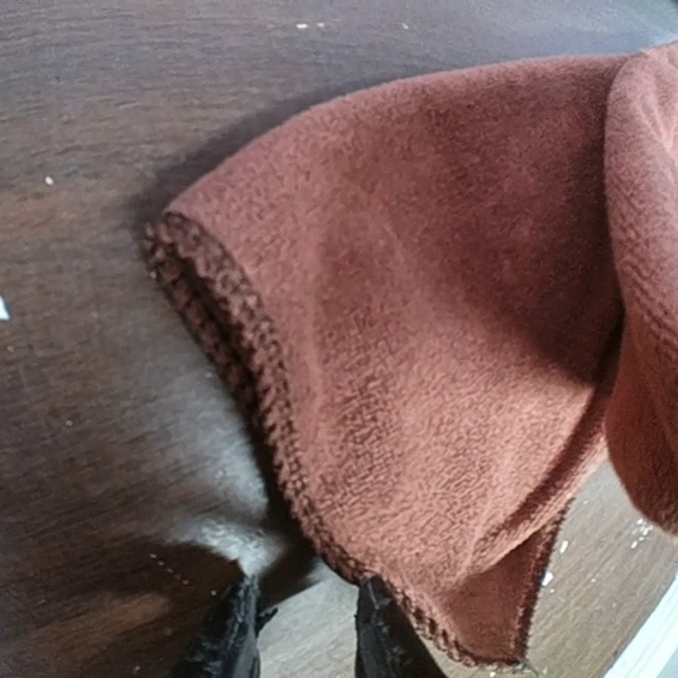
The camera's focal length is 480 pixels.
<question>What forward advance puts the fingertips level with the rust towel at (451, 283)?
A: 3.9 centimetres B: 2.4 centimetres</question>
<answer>A</answer>
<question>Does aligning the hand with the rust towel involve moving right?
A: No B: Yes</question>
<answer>B</answer>
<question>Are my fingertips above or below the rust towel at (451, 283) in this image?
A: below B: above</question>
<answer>A</answer>
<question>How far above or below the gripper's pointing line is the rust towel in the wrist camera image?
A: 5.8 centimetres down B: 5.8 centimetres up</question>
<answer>B</answer>
